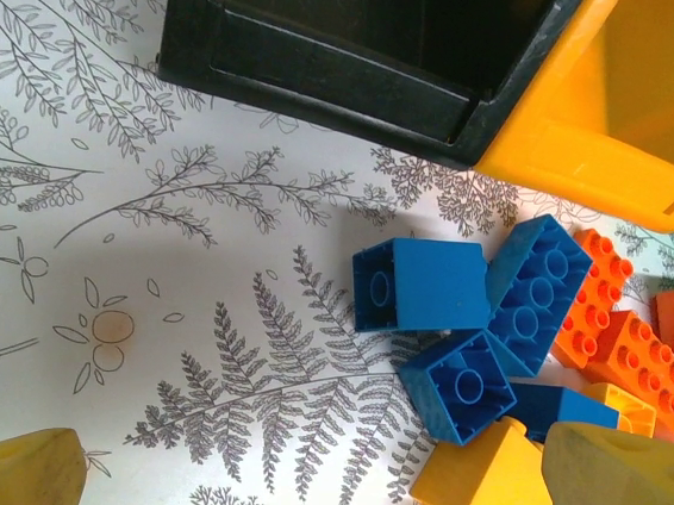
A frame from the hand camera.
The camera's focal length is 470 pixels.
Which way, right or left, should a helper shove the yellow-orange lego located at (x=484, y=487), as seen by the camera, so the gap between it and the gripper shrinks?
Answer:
Left
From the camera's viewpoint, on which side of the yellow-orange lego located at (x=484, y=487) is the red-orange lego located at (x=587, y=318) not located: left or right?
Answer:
Left
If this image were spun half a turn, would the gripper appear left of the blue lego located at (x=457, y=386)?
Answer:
No
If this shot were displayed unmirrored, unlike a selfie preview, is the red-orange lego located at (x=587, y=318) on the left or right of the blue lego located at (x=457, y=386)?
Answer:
Right
